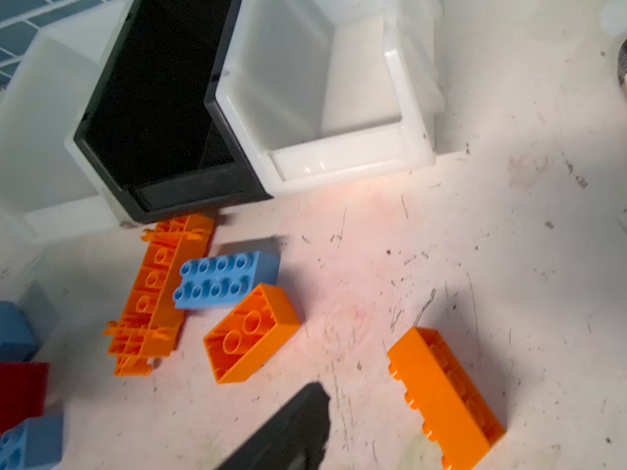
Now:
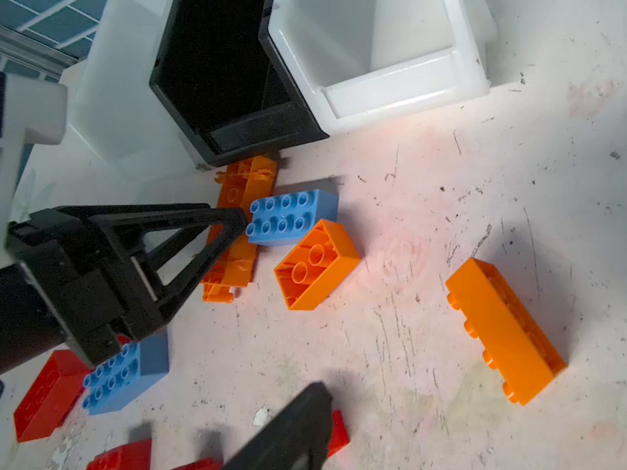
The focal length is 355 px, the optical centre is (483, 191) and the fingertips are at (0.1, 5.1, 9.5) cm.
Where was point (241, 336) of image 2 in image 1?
[157, 413]
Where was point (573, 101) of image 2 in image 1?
[512, 173]
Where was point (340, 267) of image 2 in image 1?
[278, 335]
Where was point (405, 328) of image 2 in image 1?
[345, 399]
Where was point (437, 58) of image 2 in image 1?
[386, 130]
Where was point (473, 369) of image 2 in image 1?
[414, 439]
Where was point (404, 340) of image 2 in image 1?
[343, 411]
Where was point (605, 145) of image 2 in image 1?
[540, 215]
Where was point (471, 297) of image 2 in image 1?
[412, 366]
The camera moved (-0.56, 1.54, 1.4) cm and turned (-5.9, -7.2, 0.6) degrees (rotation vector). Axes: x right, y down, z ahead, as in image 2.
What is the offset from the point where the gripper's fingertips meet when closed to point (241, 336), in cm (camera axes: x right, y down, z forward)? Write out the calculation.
Same point in image 1: (157, 413)
Lens distortion: small, but non-square pixels can throw off triangulation
Depth ≈ 27.0 cm
Right of the camera ≈ -18.5 cm
Down from the camera ≈ 10.3 cm
Offset = (right, down, depth) - fingertips = (-18.5, 10.3, 27.0) - (0.1, 5.1, 9.5) = (-18.6, 5.2, 17.5) cm
Between the fingers? no
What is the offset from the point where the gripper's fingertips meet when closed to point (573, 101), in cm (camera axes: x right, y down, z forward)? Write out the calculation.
Same point in image 1: (512, 173)
Lens distortion: small, but non-square pixels can throw off triangulation
Depth ≈ 21.7 cm
Right of the camera ≈ 5.5 cm
Down from the camera ≈ -5.1 cm
Offset = (right, down, depth) - fingertips = (5.5, -5.1, 21.7) - (0.1, 5.1, 9.5) = (5.4, -10.2, 12.2) cm
Between the fingers? no
